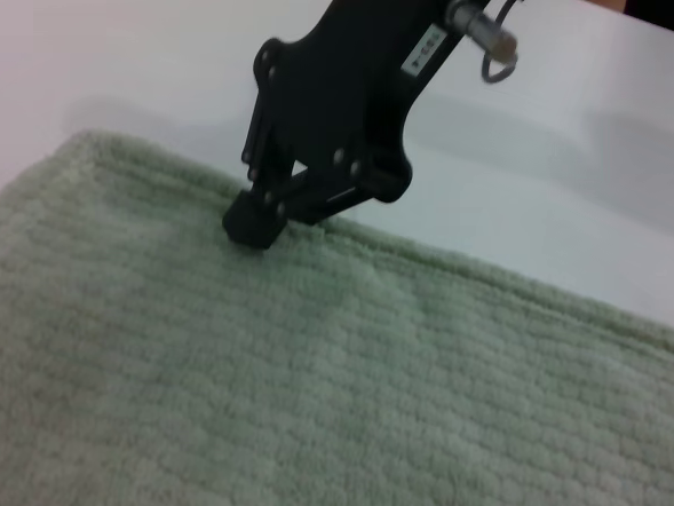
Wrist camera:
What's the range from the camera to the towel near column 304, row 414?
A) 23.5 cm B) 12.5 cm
A)

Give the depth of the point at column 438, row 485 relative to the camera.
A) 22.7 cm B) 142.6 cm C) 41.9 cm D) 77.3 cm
A)

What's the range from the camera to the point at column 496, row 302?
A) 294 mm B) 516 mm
A)

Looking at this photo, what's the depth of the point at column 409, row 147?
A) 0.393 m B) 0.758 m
A)

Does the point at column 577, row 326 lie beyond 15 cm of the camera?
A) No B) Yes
B)

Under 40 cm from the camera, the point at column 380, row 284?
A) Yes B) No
A)

